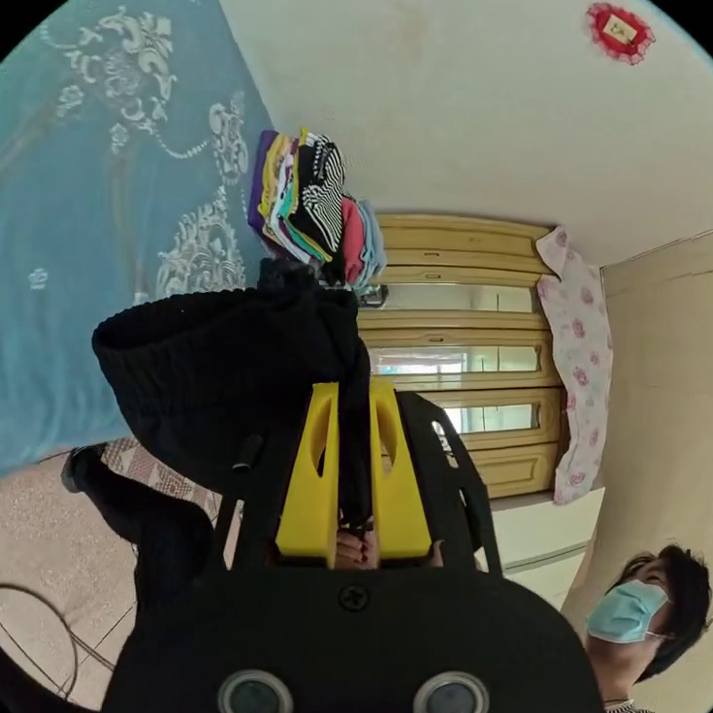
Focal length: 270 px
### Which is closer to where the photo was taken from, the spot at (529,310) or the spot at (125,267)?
the spot at (125,267)

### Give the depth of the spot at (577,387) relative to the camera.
1.43 m

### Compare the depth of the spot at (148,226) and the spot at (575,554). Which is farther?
the spot at (575,554)

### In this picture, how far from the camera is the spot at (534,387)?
1.54 m

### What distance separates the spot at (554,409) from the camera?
1.52 m

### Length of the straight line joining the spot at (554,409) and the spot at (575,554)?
1.41 m

